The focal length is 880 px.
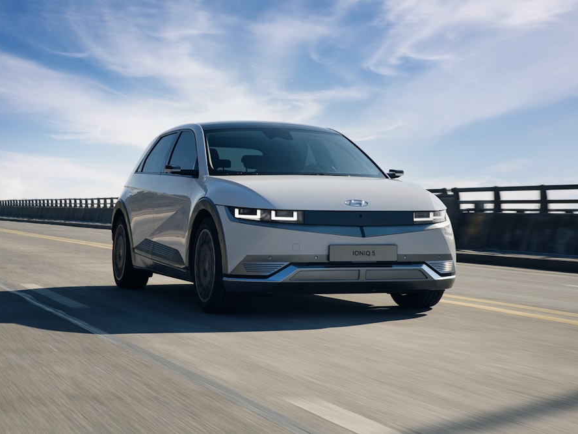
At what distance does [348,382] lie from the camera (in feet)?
15.3

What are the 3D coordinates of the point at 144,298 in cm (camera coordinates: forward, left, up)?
(892, 147, -83)

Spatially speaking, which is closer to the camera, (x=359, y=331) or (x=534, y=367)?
(x=534, y=367)

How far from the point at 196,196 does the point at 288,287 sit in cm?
140

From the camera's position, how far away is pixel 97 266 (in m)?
13.3

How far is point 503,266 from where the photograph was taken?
50.2ft

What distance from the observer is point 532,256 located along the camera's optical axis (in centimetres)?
1548

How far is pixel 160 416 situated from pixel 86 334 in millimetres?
2598

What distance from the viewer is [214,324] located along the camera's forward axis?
684 cm

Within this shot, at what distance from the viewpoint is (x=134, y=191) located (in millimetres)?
9753

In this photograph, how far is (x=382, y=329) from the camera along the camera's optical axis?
6.62 metres

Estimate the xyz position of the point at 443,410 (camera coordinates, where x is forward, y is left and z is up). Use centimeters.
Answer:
(403, -71, -89)

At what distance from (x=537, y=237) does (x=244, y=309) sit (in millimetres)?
9863

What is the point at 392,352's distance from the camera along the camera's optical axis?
18.3ft

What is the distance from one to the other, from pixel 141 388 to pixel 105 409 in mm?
465

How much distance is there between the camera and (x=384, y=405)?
163 inches

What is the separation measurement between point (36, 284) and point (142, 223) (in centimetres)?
179

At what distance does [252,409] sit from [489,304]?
485 cm

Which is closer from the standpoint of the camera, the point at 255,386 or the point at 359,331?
the point at 255,386

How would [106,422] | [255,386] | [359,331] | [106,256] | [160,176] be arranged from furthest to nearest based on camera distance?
[106,256]
[160,176]
[359,331]
[255,386]
[106,422]

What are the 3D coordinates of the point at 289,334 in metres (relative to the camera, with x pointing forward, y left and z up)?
(6.36, 0.00, -0.85)

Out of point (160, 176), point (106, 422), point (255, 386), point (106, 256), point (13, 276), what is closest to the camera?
point (106, 422)

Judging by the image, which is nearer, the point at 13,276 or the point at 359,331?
the point at 359,331
